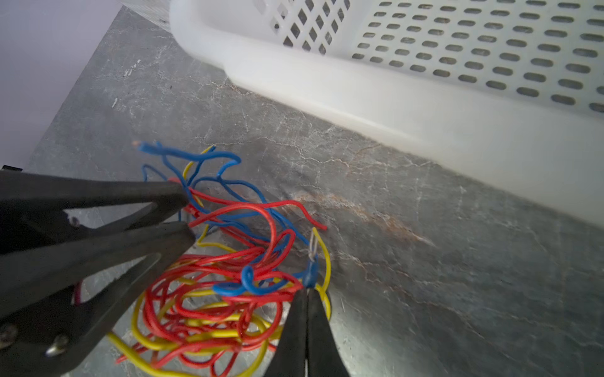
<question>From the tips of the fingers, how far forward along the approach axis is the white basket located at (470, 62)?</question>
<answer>95 mm</answer>
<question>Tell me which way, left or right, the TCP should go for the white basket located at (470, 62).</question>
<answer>right</answer>
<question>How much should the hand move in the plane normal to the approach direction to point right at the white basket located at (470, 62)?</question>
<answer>111 mm to the right / 90 mm up</answer>
